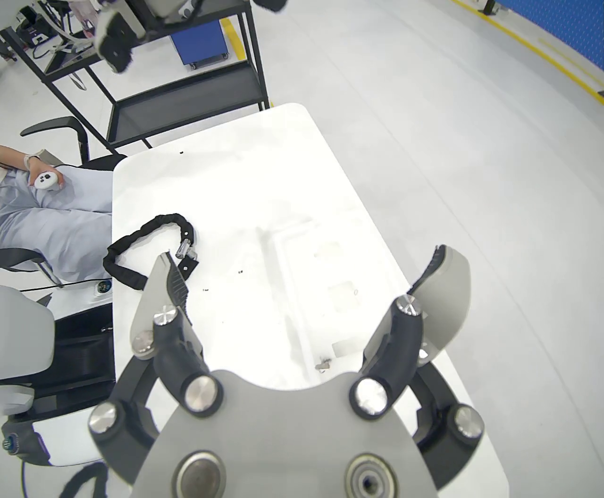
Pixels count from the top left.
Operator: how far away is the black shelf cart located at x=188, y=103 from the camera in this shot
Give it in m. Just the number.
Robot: 1.034
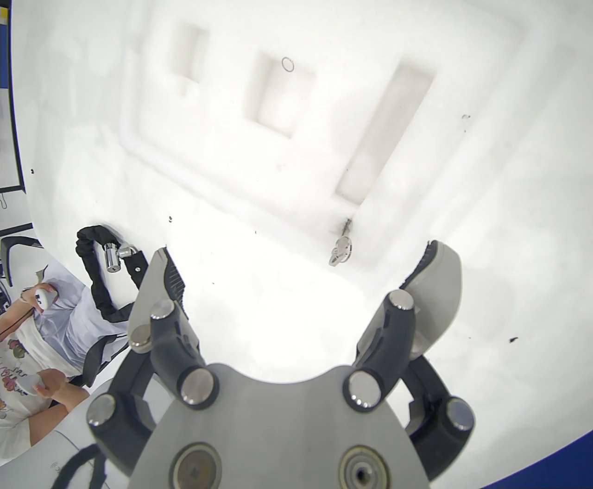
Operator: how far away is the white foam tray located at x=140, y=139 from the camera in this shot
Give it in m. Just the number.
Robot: 0.225
